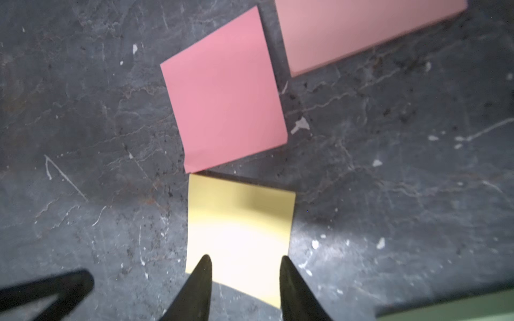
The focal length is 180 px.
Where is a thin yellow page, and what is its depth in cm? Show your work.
Location: (240, 215)
Endpoints: (228, 286), (243, 183)
Apparent size = sqrt((243 - 228)**2 + (286 - 183)**2) = 104 px
Real size ~ 8.1 cm
Distance = focal length * real size / apparent size = 180 * 8.1 / 104 = 14.0 cm
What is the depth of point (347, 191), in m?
0.108
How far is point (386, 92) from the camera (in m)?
0.095
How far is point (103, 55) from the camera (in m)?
0.146
